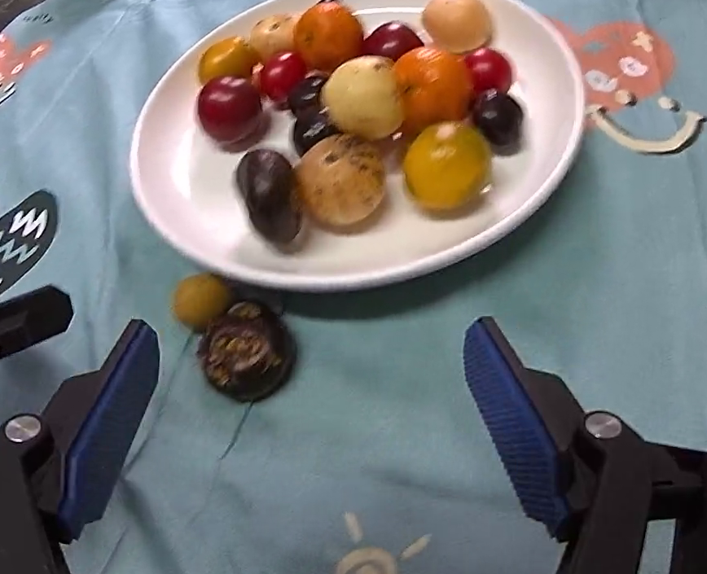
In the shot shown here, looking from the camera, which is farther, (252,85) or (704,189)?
(252,85)

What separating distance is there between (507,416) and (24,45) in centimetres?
65.0

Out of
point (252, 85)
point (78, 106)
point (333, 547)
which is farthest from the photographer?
point (78, 106)

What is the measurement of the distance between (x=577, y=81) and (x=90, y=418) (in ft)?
0.823

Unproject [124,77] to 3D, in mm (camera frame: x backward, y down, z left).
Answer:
(-366, -173, 196)

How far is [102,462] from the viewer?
8.0 centimetres

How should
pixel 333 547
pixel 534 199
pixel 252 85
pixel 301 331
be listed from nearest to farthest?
1. pixel 333 547
2. pixel 534 199
3. pixel 301 331
4. pixel 252 85

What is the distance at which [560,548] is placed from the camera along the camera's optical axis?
0.154m

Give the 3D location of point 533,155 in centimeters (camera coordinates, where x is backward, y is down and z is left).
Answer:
(-23.2, -6.2, -9.0)

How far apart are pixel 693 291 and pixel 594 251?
2.09 inches

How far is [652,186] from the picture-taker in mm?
220

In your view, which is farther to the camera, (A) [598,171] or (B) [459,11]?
(B) [459,11]

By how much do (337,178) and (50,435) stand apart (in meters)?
0.165

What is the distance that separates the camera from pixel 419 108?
230 mm

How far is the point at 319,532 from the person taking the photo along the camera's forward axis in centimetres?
17.6

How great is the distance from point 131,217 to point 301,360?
14.2 centimetres

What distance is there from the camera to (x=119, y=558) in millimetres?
175

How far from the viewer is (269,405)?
20.7 centimetres

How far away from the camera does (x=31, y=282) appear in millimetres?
265

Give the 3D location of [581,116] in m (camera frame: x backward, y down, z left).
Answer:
(-0.211, -0.077, -0.110)

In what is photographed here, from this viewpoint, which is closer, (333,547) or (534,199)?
(333,547)

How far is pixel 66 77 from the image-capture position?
15.50 inches

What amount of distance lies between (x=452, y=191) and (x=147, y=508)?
19.0cm
